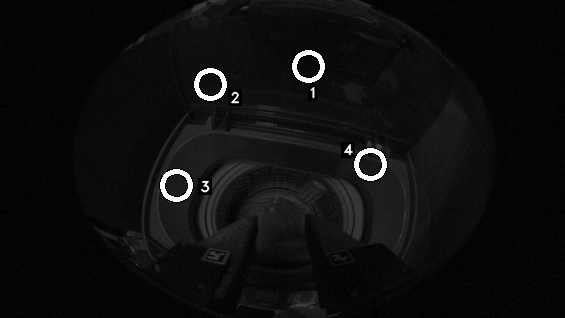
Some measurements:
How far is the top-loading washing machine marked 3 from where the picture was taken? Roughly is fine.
About 0.17 m
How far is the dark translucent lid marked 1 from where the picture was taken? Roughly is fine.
About 0.12 m
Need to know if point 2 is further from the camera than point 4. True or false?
False
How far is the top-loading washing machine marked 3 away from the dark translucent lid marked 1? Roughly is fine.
About 0.25 m
